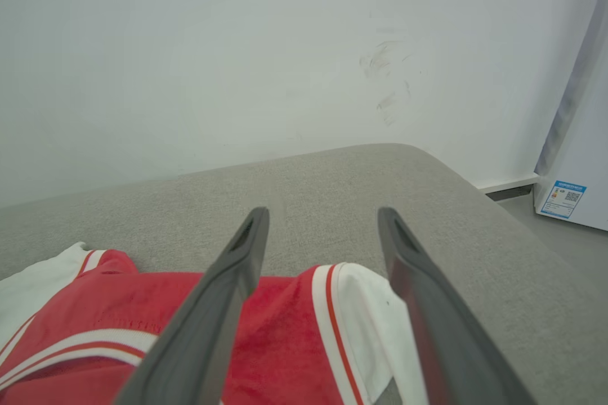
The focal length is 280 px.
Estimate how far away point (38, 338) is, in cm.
15.6
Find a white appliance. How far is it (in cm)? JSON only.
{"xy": [598, 140], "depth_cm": 63.7}
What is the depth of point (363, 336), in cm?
18.6
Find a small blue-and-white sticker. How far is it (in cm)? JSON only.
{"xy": [562, 198], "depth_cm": 75.3}
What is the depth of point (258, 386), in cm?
16.5
